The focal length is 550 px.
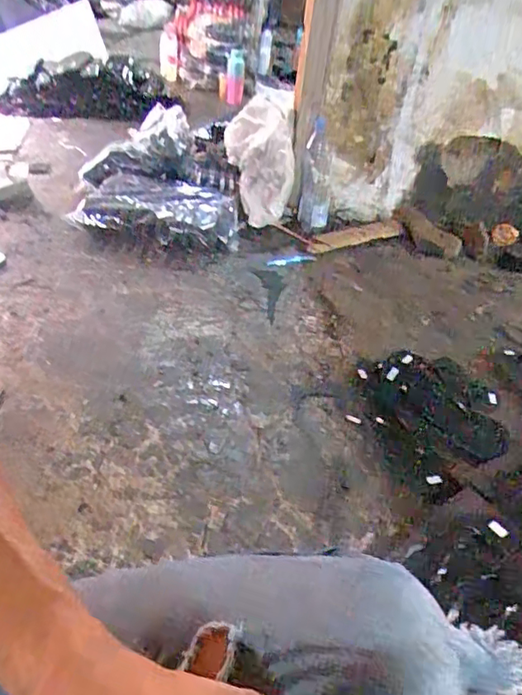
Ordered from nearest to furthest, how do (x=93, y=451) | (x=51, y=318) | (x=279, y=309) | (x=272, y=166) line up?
(x=93, y=451)
(x=51, y=318)
(x=279, y=309)
(x=272, y=166)

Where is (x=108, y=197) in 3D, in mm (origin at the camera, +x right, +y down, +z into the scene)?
(-401, -394, 1457)

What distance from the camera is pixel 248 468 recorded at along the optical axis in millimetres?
919

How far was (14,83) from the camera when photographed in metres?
2.077

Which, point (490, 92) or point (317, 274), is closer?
point (490, 92)

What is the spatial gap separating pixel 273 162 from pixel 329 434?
0.819m

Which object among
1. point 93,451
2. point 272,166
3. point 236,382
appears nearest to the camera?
point 93,451

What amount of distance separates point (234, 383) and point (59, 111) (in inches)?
59.91

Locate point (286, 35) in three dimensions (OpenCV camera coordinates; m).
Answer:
(0.117, -1.446, 2.560)

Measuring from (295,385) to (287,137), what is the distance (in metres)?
0.731

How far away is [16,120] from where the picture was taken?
203.9 centimetres

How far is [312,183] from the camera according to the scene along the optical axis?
5.073 feet

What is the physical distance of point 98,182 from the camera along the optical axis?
151.8 centimetres

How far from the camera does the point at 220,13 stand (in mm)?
2428

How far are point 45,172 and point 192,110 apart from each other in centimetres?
87.9

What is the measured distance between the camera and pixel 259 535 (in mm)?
834

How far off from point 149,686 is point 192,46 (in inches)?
105.75

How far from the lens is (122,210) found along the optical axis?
1427mm

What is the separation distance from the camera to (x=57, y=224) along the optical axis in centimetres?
144.1

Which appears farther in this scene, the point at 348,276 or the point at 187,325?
the point at 348,276

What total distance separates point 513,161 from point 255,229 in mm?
751

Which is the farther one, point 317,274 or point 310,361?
point 317,274

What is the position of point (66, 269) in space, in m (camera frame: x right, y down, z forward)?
(-0.458, -0.184, 1.303)
